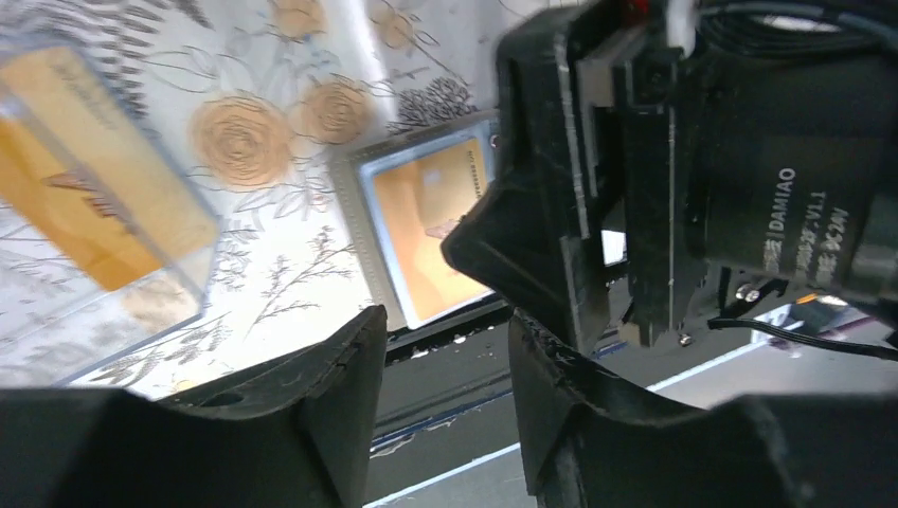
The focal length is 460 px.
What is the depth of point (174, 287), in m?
0.214
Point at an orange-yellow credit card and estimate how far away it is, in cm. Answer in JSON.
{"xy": [91, 184], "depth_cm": 17.6}
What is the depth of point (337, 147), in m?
0.205
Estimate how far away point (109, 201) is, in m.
0.181
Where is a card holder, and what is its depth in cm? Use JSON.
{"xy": [413, 180], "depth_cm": 20.7}
